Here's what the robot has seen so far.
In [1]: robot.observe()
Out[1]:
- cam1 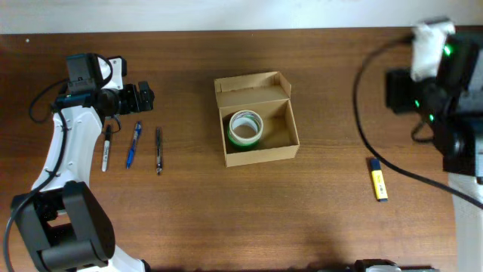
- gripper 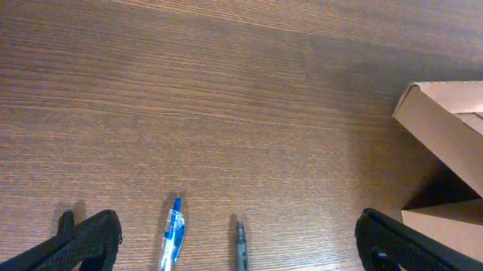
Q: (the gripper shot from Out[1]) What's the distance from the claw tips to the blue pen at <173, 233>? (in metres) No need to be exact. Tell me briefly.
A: 0.13 m from the fingertips.
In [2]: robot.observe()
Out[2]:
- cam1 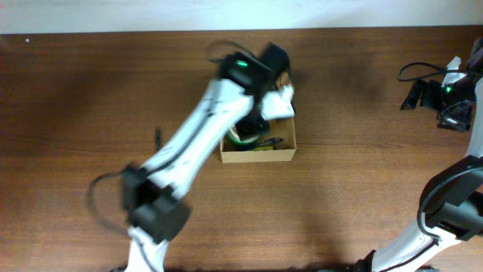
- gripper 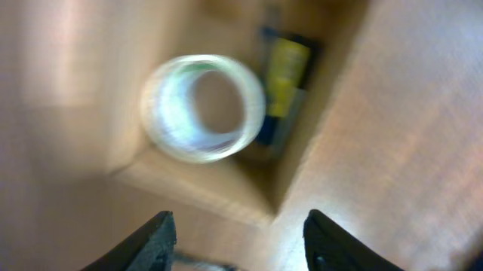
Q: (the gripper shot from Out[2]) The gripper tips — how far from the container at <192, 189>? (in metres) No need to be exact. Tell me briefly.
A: Around 0.11 m, I'd say.
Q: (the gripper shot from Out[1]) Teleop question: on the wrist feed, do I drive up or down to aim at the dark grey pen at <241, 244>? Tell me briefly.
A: Should be down.
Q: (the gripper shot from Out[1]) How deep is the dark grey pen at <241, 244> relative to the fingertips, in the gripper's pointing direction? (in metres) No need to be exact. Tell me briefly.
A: 0.08 m from the fingertips.
